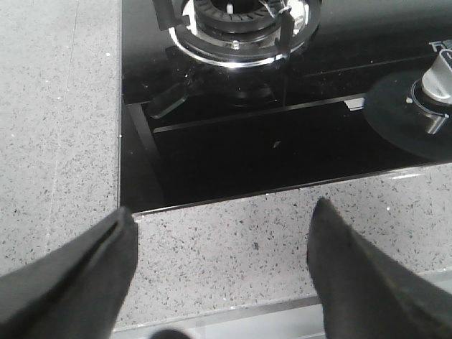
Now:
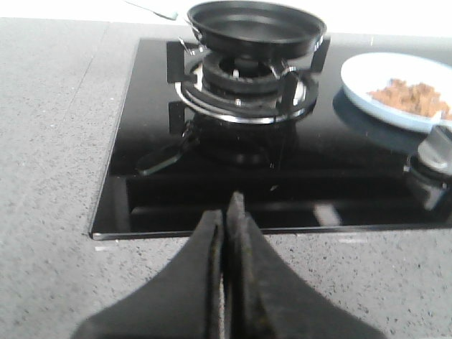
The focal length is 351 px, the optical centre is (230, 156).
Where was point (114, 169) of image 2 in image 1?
[127, 142]
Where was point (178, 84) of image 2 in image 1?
[171, 29]
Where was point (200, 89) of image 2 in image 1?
[195, 32]
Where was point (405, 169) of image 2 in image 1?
[408, 100]
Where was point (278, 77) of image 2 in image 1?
[274, 15]
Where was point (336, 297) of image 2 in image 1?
hidden
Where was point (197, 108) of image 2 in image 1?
[195, 56]
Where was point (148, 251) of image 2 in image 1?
[171, 222]
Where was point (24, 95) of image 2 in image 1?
[23, 64]
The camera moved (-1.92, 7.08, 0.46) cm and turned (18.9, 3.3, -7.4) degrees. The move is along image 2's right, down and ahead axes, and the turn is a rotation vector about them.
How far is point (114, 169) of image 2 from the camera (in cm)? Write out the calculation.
In image 1: (127, 142)
Lens distortion: small
Corrected for the turn = (127, 142) rotated by (-18.9, -3.3, 7.4) degrees = (95, 246)
Shift in y = 246 − 169 = 77 px
Pixels from centre = 246 − 156 = 90 px
Depth = (focal length × move down − pixels from centre × move ahead) ÷ shift = (351 × 7.08 − 90 × 0.46) ÷ 77 = (2485.08 − 41.4) ÷ 77 = 2443.68 ÷ 77 = 31.7 cm
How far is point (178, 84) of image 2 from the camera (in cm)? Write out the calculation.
In image 1: (171, 29)
Lens distortion: small
Corrected for the turn = (171, 29) rotated by (-18.9, -3.3, 7.4) degrees = (163, 142)
Shift in y = 142 − 84 = 58 px
Pixels from centre = 142 − 156 = -14 px
Depth = (focal length × move down − pixels from centre × move ahead) ÷ shift = (351 × 7.08 − (-14) × 0.46) ÷ 58 = (2485.08 − (-6.44)) ÷ 58 = 2491.52 ÷ 58 = 43.0 cm
